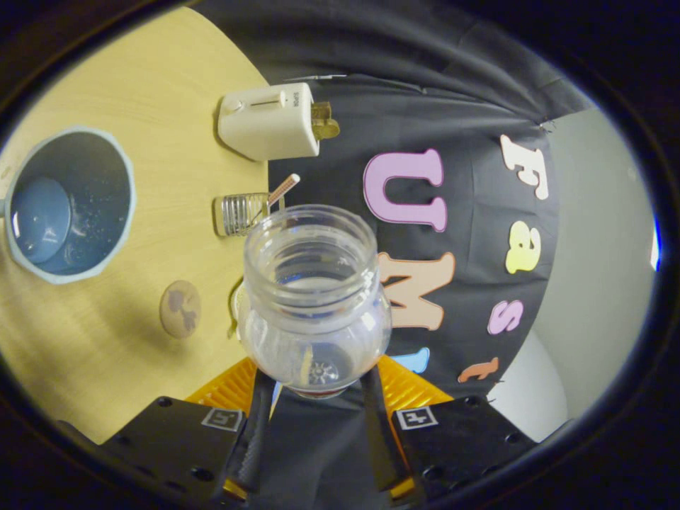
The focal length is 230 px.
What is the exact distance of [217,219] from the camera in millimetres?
333

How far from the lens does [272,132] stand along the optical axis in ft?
1.051

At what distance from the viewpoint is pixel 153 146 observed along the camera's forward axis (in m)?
0.179

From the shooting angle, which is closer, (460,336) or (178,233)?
(178,233)

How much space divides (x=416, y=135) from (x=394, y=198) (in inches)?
11.54

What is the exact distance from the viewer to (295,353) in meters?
0.084

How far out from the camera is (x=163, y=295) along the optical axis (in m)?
0.211

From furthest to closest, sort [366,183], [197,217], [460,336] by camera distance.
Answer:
[460,336] → [366,183] → [197,217]

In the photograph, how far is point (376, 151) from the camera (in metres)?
0.716

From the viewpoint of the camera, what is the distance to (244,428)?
0.183ft

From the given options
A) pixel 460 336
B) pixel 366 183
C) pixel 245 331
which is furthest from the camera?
pixel 460 336

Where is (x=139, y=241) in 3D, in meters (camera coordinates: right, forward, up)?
(-0.214, 0.181, 0.020)

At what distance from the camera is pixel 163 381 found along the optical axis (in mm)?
175

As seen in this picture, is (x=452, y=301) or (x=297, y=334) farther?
(x=452, y=301)

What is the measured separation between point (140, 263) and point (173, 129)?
0.211m

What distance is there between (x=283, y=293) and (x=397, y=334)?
873 mm

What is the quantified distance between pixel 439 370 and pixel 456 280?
0.500 m

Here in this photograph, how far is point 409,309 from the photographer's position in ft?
2.651

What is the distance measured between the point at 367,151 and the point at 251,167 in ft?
1.358

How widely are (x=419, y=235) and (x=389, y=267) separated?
0.162 m

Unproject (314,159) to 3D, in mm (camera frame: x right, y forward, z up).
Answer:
(-80, 727, 376)

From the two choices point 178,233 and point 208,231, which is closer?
point 178,233

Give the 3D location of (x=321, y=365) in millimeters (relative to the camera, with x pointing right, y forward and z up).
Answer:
(-7, 86, -53)
